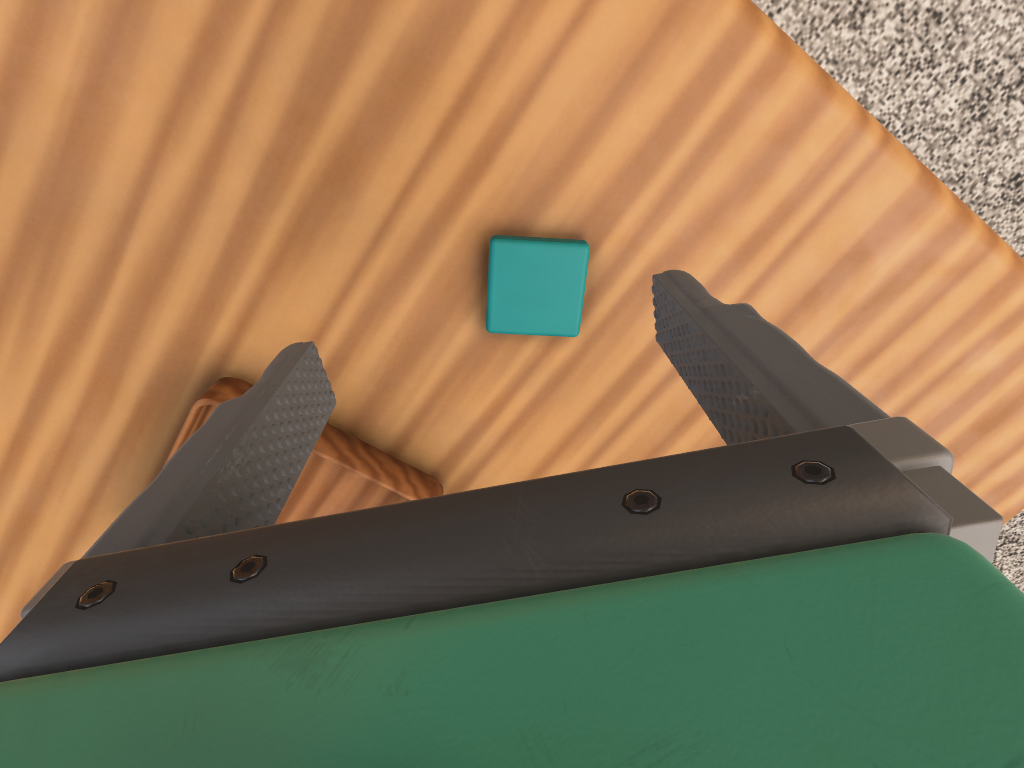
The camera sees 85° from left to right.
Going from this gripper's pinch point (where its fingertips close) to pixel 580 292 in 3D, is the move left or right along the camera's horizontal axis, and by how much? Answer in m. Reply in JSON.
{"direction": "right", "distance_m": 0.042}

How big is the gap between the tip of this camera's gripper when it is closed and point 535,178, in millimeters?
113

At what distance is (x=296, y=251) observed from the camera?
272 mm

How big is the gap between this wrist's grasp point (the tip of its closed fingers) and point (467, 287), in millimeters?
105

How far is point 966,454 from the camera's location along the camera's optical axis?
340mm

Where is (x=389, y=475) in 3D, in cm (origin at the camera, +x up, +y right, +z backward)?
(-5.0, -6.7, -30.7)

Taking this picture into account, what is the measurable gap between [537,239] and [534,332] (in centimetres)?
4.6

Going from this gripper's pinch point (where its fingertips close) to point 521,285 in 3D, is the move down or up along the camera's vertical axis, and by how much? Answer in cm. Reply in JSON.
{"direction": "up", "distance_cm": 3.4}

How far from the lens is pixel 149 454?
1.053 ft

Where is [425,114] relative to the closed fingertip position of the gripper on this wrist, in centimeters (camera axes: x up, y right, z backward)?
(10.5, -3.0, -6.2)

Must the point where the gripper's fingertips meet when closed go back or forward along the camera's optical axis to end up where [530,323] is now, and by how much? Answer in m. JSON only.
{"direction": "forward", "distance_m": 0.095}

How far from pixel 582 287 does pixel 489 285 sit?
0.149ft

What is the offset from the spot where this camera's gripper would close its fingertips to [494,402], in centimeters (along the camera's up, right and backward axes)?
(-2.5, -0.2, -12.8)

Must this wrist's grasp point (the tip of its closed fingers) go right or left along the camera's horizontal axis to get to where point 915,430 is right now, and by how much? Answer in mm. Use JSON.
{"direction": "right", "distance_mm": 69}

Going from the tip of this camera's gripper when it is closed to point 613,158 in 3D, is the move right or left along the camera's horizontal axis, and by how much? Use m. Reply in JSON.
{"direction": "right", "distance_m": 0.055}

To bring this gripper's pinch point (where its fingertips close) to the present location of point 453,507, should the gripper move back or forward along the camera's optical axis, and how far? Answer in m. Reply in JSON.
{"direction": "back", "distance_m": 0.111}

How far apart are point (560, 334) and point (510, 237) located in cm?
5.4

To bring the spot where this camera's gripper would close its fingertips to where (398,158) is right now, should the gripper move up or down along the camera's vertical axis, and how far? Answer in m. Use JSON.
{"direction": "up", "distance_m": 0.089}

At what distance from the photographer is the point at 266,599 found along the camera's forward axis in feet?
0.216

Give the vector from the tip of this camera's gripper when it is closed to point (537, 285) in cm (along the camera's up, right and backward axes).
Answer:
(3.4, 2.1, -8.6)
